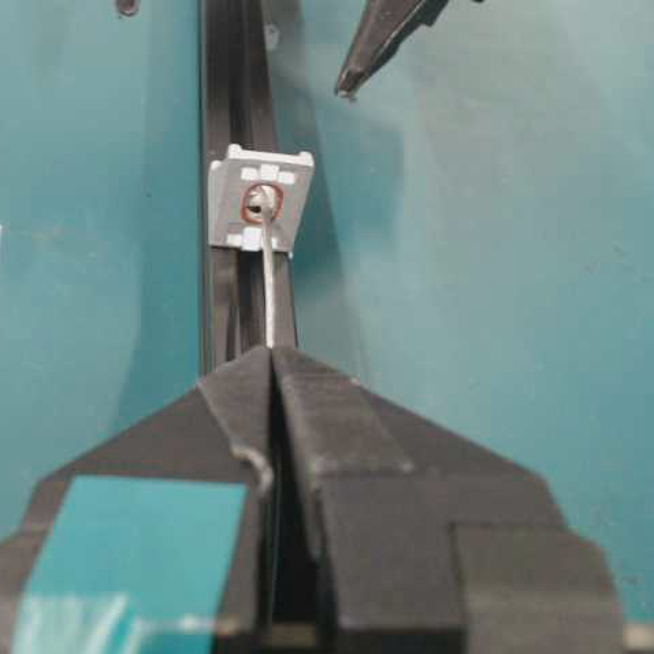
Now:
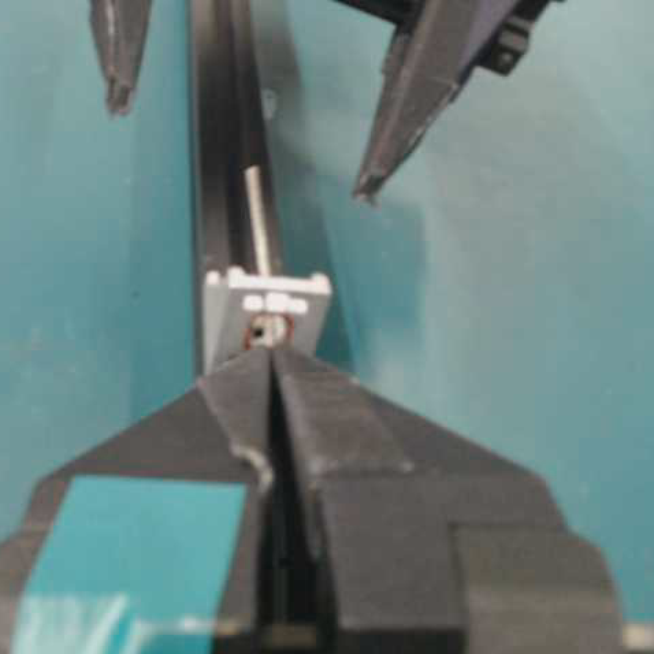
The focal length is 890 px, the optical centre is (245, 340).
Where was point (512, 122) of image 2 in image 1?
[494, 58]
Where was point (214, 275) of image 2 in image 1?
[216, 162]
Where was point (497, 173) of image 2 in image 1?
[476, 103]
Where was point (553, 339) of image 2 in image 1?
[516, 247]
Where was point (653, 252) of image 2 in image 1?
[614, 176]
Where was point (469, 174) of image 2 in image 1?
[451, 103]
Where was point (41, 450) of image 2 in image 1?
[65, 319]
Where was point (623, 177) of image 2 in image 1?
[593, 110]
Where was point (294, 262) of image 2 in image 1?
hidden
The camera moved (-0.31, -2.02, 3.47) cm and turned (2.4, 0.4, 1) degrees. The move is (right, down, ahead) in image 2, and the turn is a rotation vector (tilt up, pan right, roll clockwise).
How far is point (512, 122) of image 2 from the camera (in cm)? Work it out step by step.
In image 1: (494, 58)
Lens distortion: small
With the camera's turn undone = (494, 58) rotated by (-2.4, -0.4, -1) degrees = (480, 95)
Disparity in x = 480 - 512 = -32 px
Pixels from centre = 480 - 245 = 235 px
Depth = (focal length · move right - pixels from centre · move ahead) / disparity = (890 · (-0.31) - 235 · 3.47) / (-32) = (-275.9 - 815.45) / (-32) = -1091.35 / (-32) = 34.1 cm
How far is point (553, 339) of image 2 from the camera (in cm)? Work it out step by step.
In image 1: (516, 247)
Lens distortion: small
With the camera's turn undone = (516, 247) rotated by (-2.4, -0.4, -1) degrees = (507, 280)
Disparity in y = 280 - 339 = -59 px
Pixels from centre = 280 - 340 = -60 px
Depth = (focal length · move down - pixels from centre · move ahead) / disparity = (890 · (-2.02) - (-60) · 3.47) / (-59) = (-1797.8 - (-208.2)) / (-59) = -1589.6 / (-59) = 26.9 cm
